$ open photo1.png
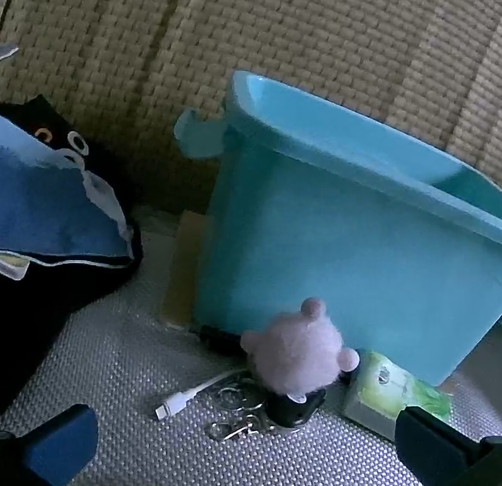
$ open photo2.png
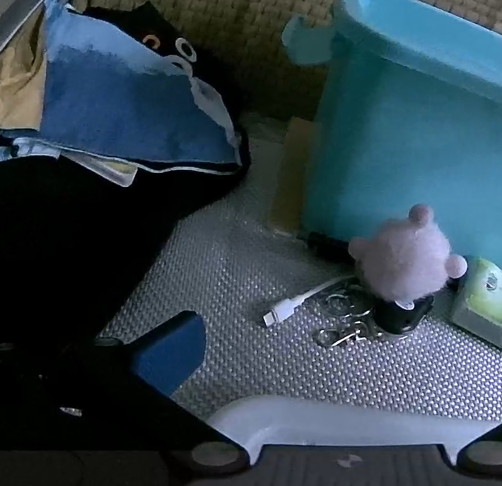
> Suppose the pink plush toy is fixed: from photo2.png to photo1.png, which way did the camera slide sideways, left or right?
Right
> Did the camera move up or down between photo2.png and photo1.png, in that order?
Up
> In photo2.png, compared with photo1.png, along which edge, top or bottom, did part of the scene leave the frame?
Top
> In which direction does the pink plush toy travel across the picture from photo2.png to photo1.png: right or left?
Left
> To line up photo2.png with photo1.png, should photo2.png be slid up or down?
Down
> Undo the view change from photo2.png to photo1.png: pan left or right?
Left
